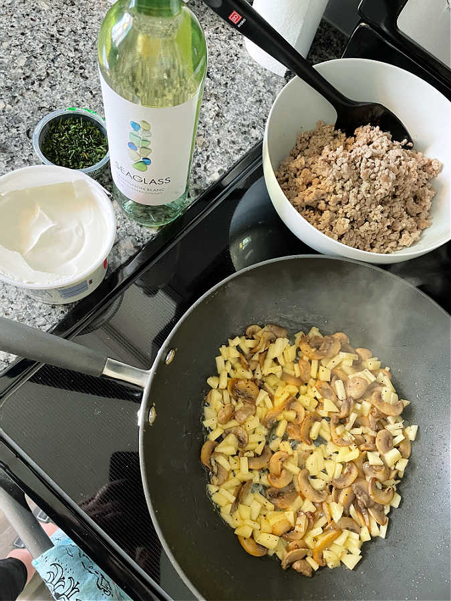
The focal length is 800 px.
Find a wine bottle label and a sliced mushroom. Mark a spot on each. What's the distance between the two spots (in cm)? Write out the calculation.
Wine bottle label: pixel (148, 147), depth: about 64.0 cm
Sliced mushroom: pixel (324, 544), depth: about 69.1 cm
Gap in the image plane: about 36.5 cm
Depth gap = 69.1 - 64.0 = 5.1 cm
Distance = sqrt(gap in the image plane^2 + depth gap^2) = sqrt(36.5^2 + 5.1^2) = 36.9 cm
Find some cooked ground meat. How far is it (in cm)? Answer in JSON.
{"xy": [360, 187], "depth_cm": 70.4}
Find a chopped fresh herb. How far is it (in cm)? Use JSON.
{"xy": [74, 143], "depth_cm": 75.3}
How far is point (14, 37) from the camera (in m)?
0.81
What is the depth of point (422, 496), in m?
0.72
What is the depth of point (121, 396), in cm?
70.5
